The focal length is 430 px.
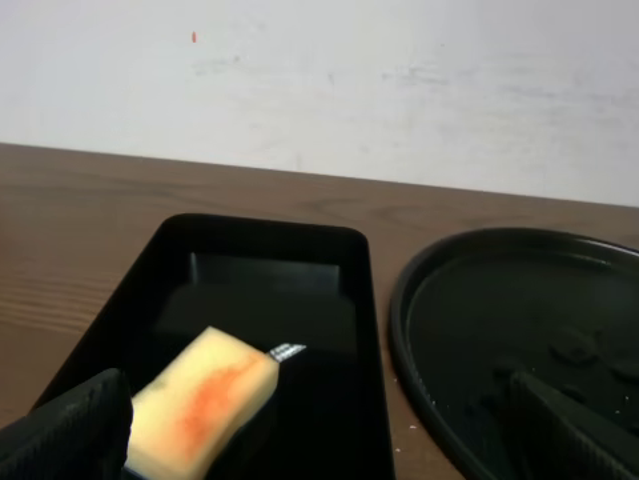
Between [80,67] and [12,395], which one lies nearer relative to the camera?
[12,395]

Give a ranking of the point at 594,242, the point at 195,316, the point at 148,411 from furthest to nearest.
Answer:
the point at 594,242, the point at 195,316, the point at 148,411

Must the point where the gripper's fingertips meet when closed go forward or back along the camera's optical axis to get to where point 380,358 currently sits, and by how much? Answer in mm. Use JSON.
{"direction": "forward", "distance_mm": 185}

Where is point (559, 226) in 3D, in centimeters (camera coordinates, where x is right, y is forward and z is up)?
(30.1, 54.1, 1.7)

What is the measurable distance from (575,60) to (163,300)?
1.760 feet

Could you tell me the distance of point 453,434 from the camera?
0.27 meters

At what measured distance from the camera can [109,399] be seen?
0.08 metres

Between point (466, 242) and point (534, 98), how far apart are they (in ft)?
0.74

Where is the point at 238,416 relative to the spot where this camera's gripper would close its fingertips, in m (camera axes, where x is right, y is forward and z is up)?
(-0.044, 0.150, -0.067)

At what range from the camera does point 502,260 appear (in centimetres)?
45.6

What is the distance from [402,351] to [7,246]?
374 mm

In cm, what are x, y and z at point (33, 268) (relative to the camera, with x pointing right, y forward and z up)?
(-25.4, 37.9, -2.5)

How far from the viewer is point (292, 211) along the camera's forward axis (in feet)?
1.69

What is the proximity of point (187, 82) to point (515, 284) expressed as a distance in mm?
463

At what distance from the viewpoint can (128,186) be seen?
1.748 feet

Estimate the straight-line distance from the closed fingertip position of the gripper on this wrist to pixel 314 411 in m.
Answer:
0.20

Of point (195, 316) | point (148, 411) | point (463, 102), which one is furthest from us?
point (463, 102)

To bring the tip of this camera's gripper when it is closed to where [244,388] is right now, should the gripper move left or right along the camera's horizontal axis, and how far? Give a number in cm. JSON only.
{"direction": "left", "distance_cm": 4.3}

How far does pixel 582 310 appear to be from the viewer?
15.65 inches

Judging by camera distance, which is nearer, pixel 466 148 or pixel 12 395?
pixel 12 395

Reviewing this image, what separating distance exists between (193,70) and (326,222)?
26.6 cm

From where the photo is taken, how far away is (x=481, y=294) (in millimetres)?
403

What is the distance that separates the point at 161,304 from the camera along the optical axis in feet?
1.16

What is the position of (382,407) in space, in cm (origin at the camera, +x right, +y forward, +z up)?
(3.7, 25.1, -9.7)

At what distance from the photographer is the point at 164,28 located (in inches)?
20.96

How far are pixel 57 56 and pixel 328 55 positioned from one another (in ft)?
1.16

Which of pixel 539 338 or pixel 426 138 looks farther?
pixel 426 138
